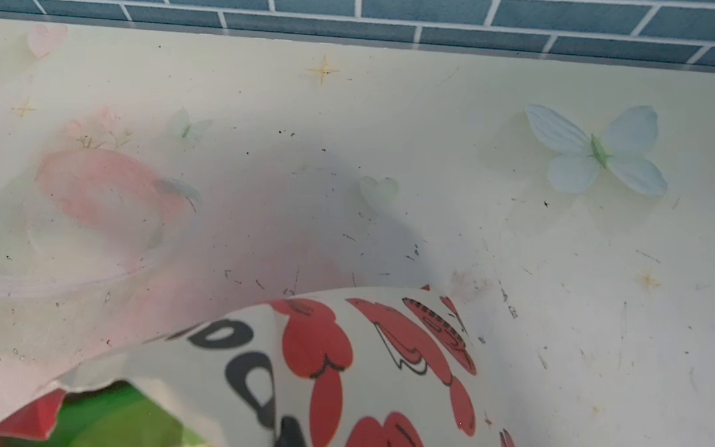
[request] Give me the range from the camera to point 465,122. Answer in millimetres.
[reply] About 428 millimetres.
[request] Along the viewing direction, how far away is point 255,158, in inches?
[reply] About 15.9 inches.
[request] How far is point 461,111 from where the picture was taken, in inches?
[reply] About 17.0 inches.
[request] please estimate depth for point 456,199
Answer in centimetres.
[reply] About 40.3 centimetres.
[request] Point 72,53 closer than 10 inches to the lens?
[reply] No.
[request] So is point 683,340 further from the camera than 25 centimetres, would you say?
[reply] Yes.
